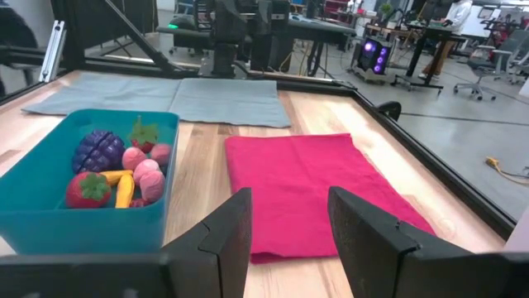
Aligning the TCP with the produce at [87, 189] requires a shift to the left.
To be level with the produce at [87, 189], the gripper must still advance 13.1 centimeters.
